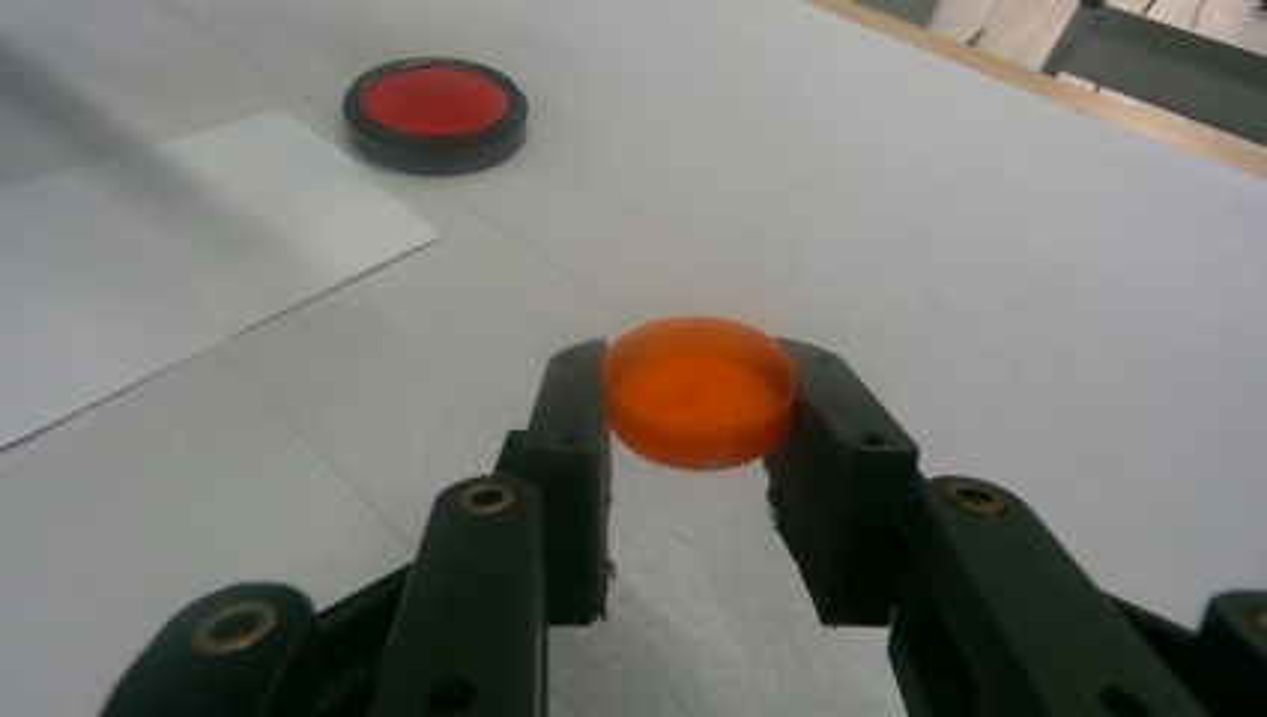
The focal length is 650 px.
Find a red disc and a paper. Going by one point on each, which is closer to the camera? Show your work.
Red disc: at (425, 100), depth ≈ 24.9 cm
Paper: at (186, 237), depth ≈ 20.1 cm
Compare the depths: 20.1 < 24.9
Closer: paper
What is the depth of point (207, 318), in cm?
18.0
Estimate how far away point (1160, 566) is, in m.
0.163
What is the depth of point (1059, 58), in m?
1.383
